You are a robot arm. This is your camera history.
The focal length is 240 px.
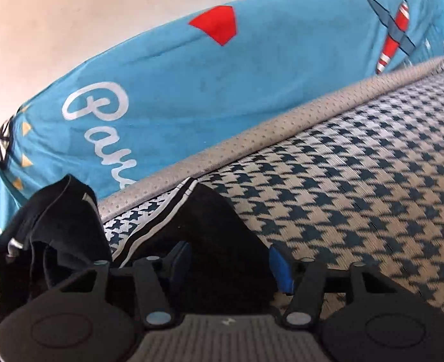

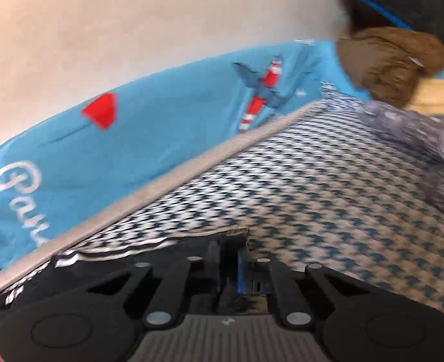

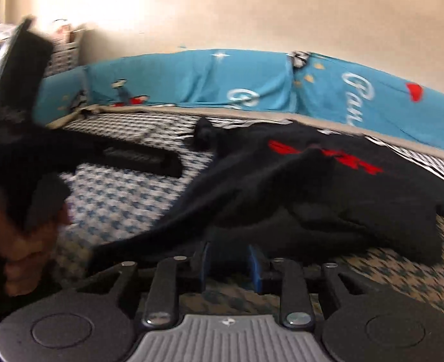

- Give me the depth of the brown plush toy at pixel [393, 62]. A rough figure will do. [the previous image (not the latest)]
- Close to 328 millimetres.
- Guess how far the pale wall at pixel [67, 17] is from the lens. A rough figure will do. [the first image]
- 244 millimetres, roughly.
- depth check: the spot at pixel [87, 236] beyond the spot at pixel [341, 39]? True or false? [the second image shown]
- false
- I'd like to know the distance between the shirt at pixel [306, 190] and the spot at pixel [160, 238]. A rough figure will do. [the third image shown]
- About 194 millimetres.
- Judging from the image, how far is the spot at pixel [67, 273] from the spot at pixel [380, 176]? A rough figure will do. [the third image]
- I'd say 456 millimetres.
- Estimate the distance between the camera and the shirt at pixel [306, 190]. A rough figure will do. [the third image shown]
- It's roughly 302 millimetres from the lens.
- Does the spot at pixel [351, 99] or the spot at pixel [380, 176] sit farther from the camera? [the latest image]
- The spot at pixel [351, 99].
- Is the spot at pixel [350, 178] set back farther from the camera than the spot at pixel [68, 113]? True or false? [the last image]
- false
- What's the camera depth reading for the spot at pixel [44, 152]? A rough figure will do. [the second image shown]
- Estimated at 282 millimetres.
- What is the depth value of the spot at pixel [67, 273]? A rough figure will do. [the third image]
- Maybe 197 millimetres.
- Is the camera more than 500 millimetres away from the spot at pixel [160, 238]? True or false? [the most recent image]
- false
